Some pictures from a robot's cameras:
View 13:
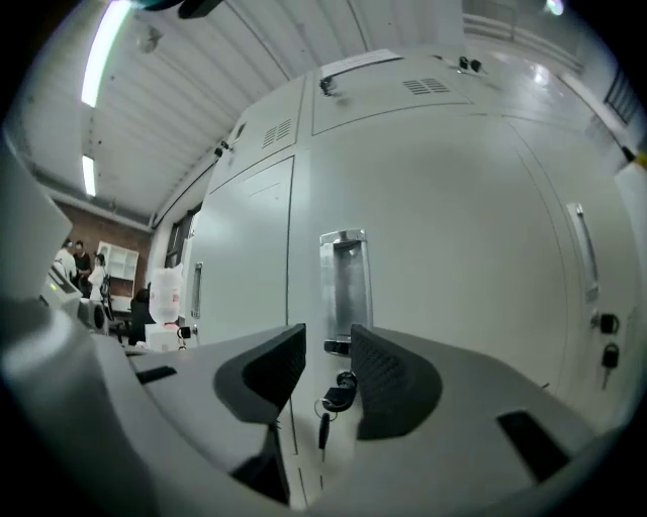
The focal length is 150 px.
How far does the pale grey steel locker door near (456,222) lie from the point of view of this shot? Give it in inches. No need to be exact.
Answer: Approx. 4 inches
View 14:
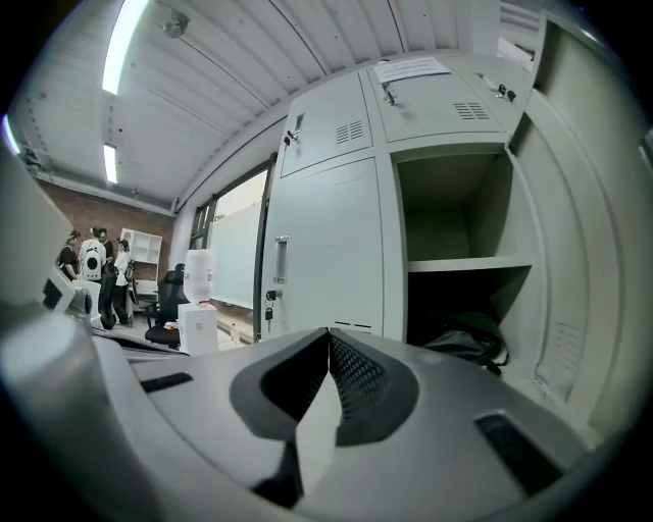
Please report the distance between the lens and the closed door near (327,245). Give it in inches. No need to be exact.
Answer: Approx. 12 inches
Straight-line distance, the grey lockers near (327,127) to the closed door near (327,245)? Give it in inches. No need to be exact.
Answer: Approx. 13 inches
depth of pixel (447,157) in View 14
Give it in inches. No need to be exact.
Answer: Approx. 10 inches
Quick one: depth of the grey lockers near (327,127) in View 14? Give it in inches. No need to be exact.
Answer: Approx. 14 inches
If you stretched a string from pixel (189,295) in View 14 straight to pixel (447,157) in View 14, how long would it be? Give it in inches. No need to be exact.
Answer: Approx. 67 inches
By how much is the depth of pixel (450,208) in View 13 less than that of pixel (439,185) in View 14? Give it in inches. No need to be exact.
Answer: 9 inches
